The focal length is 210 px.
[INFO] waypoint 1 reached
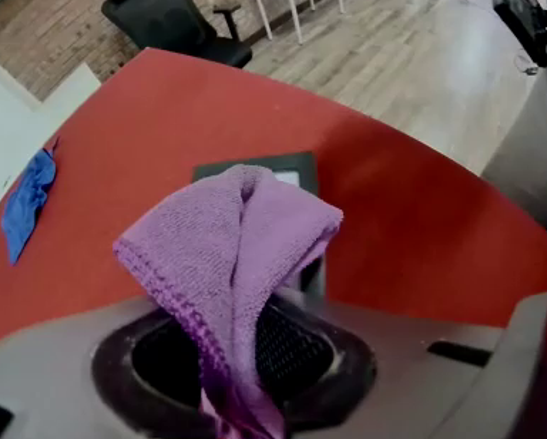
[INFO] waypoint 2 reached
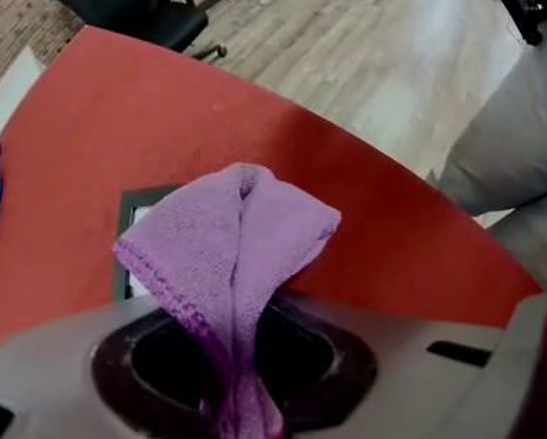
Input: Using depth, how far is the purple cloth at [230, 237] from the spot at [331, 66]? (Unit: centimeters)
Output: approx. 132.4 centimeters
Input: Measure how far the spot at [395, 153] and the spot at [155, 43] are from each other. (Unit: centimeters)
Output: approx. 119.8 centimeters
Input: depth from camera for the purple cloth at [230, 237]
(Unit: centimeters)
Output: approx. 9.3 centimeters
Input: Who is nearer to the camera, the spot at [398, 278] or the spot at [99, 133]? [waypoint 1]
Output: the spot at [398, 278]
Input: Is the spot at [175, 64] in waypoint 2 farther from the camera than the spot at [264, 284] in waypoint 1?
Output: yes
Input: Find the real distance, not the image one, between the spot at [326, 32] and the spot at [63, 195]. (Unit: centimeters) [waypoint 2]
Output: approx. 160.2 centimeters
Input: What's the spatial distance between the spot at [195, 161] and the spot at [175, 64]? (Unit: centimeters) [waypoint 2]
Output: approx. 14.4 centimeters
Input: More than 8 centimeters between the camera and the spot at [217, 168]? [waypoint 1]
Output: yes
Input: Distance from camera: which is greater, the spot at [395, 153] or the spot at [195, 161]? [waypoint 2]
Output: the spot at [395, 153]
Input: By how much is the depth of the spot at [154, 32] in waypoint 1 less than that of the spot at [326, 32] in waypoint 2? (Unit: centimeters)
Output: 28.5 centimeters
